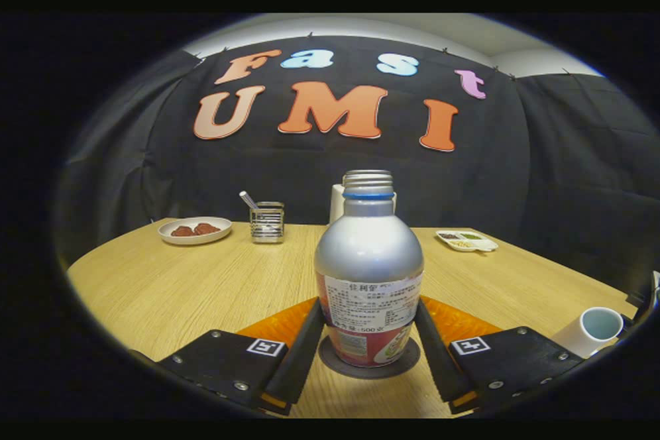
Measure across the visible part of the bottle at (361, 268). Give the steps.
Physical size ≈ 5.8 cm
Edges: (315, 268), (423, 268)
Apparent size = 423 - 315 = 108 px
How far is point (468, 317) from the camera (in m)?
0.102
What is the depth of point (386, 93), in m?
0.739
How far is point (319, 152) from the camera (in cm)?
77.6
